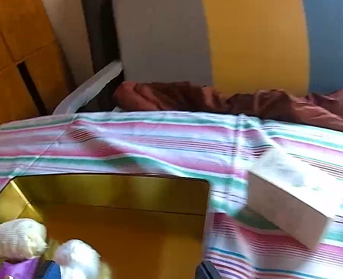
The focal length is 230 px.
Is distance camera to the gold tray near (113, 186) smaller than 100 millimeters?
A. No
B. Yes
A

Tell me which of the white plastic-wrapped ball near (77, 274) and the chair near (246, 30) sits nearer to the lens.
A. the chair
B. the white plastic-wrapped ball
B

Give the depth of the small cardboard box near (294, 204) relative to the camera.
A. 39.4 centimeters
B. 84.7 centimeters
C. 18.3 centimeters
C

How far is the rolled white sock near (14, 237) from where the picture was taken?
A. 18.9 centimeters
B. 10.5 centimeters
A

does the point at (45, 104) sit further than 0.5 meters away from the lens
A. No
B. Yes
B

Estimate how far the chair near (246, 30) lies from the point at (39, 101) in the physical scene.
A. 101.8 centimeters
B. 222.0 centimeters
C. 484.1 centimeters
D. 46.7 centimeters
A

